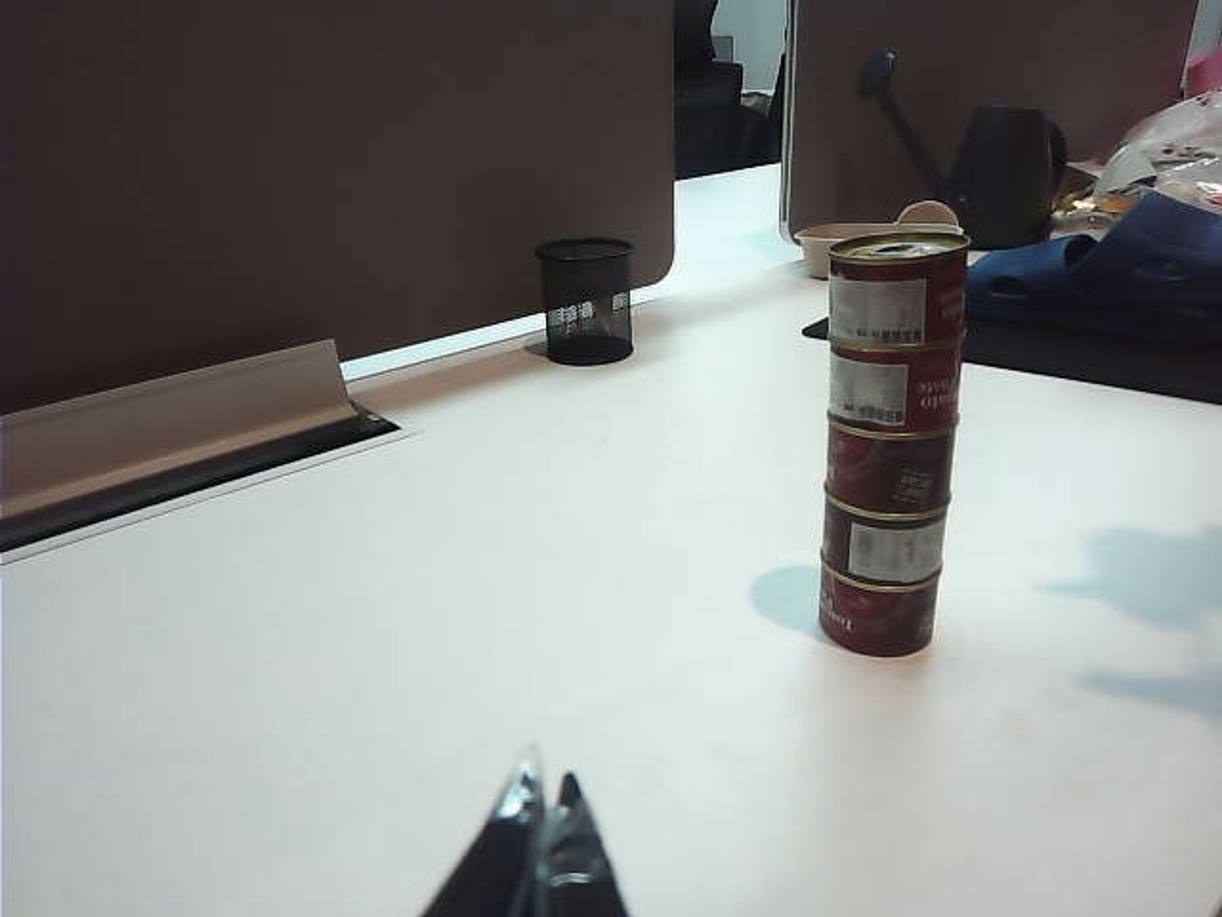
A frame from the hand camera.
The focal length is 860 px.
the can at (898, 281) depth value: 32.3 centimeters.
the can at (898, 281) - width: 4.8 centimeters.
